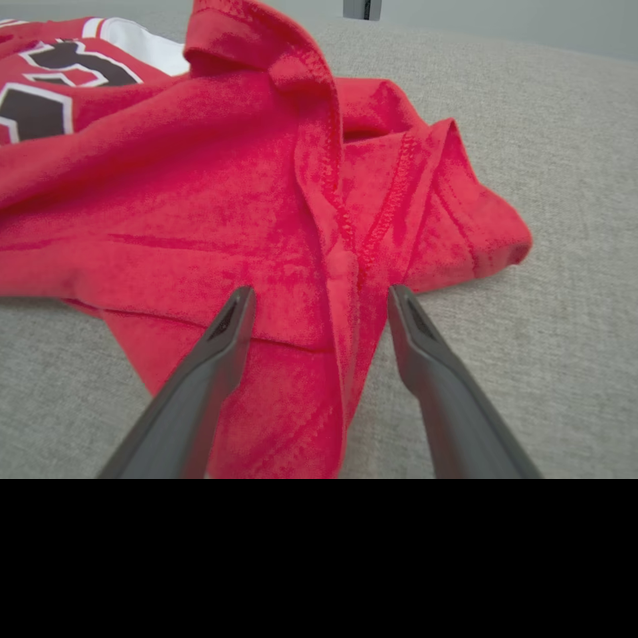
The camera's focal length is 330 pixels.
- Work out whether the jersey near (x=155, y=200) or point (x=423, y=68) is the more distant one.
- Point (x=423, y=68).
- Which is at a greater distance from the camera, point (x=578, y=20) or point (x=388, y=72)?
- Point (x=578, y=20).
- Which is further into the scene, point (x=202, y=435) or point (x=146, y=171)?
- Point (x=146, y=171).
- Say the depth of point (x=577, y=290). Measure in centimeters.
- 11.9 cm.
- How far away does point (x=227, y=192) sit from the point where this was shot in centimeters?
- 12.4 cm.
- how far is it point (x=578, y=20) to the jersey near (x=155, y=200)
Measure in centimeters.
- 63.9 cm.
